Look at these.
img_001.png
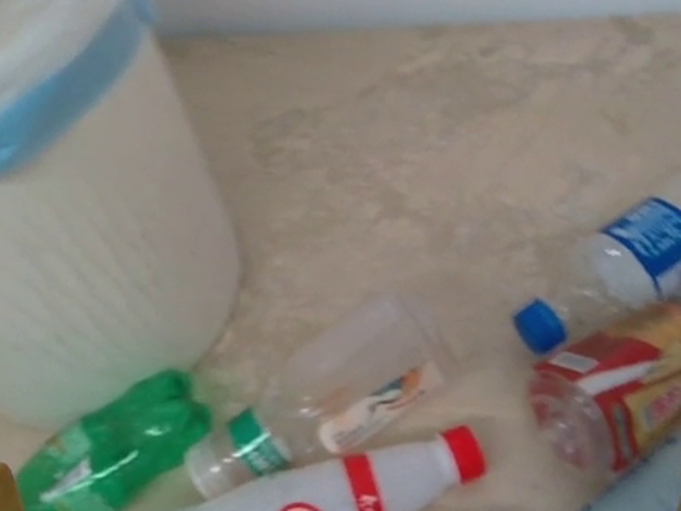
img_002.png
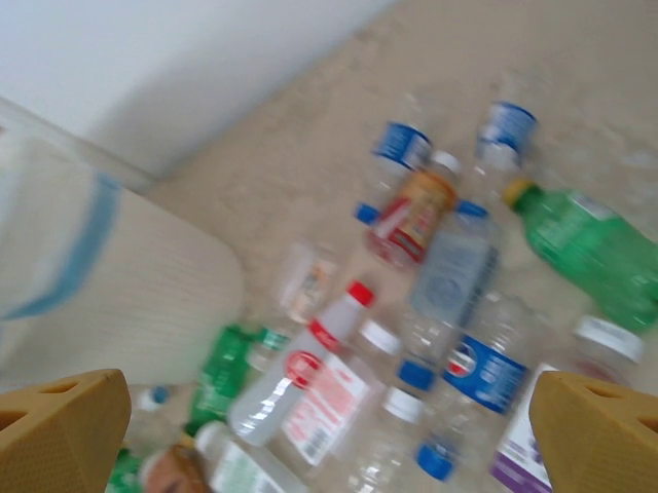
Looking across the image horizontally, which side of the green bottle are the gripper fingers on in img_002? left
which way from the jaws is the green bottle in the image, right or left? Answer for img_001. left
